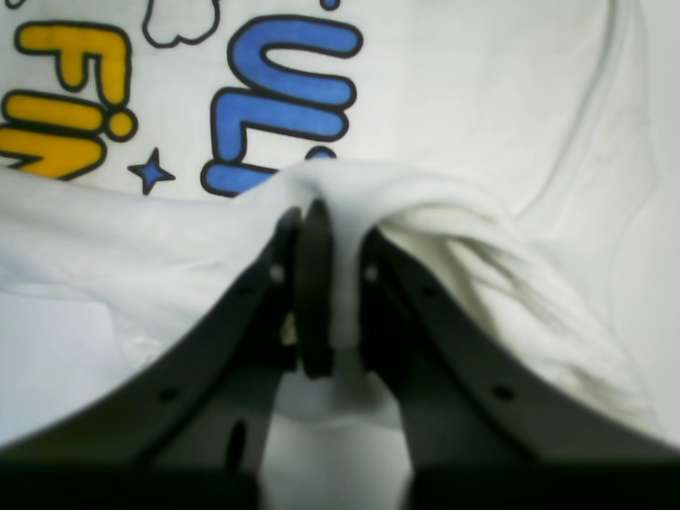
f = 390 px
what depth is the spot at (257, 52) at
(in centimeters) 18.1 centimeters
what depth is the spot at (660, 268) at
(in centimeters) 18.0 centimeters
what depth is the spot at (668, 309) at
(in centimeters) 17.9 centimeters
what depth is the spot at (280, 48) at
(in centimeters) 18.0 centimeters
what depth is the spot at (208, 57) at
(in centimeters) 18.1 centimeters
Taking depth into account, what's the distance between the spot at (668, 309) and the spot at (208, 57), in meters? 0.245 meters
